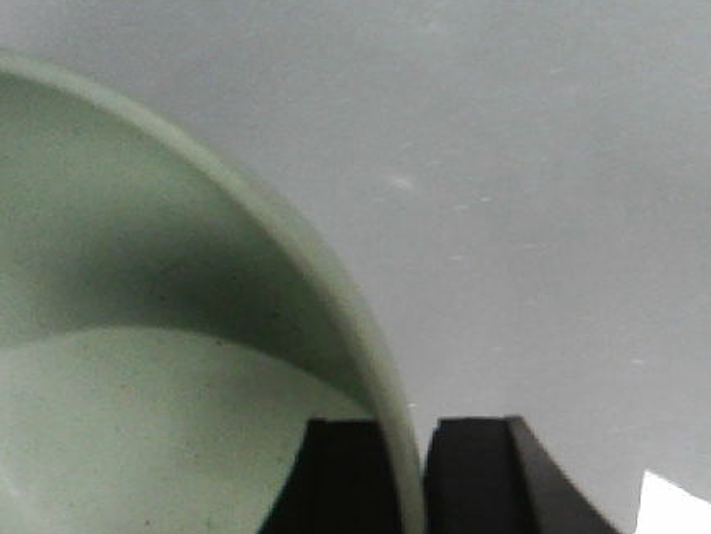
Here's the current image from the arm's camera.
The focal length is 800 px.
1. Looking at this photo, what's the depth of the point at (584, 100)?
20.1 centimetres, roughly.
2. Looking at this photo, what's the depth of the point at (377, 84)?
21.2 centimetres, roughly.
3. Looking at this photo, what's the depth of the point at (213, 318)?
16.4 centimetres, roughly.
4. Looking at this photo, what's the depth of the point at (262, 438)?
16.2 centimetres, roughly.
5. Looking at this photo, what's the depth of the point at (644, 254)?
19.9 centimetres, roughly.
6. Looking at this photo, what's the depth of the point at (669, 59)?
19.6 centimetres, roughly.
